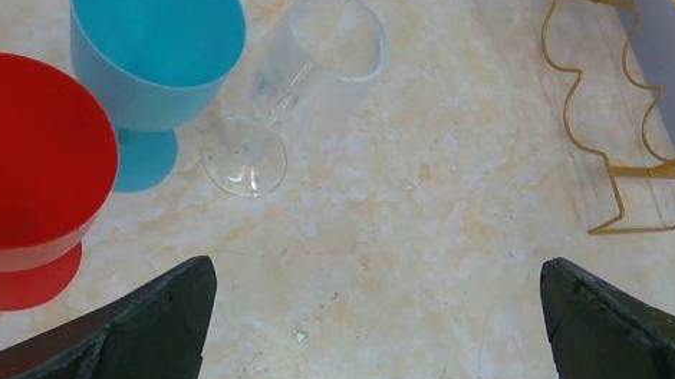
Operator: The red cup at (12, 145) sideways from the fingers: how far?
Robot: 17.3 cm to the left
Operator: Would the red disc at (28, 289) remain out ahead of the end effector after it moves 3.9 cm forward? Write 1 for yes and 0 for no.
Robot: 1
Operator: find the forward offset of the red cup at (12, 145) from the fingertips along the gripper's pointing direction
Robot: ~10.5 cm
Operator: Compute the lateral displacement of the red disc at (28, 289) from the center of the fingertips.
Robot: 21.6 cm to the left
